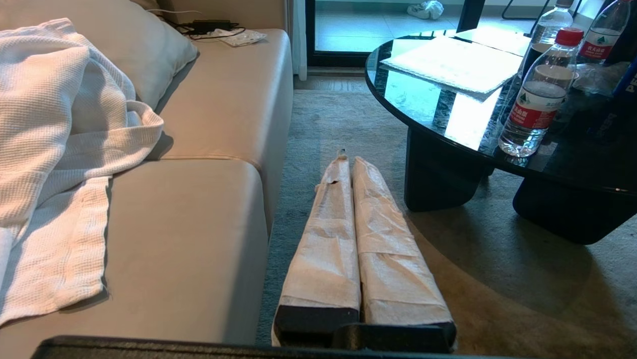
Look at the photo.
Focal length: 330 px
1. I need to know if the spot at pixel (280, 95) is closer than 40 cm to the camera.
No
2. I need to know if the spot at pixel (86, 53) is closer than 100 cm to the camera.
Yes
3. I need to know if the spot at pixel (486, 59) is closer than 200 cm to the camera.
Yes
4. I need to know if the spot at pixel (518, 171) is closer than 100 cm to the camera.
Yes
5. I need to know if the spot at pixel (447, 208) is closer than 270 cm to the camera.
Yes
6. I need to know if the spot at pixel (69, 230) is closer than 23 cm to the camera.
No
